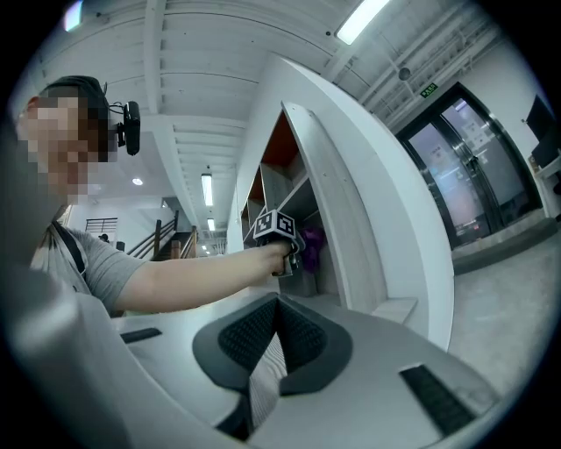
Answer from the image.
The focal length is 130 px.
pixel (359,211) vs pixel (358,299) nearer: Pixel (358,299)
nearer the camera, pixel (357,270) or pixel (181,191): Pixel (357,270)
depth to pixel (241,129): 1897 mm
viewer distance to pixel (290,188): 557 mm
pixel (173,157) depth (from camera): 1911 mm
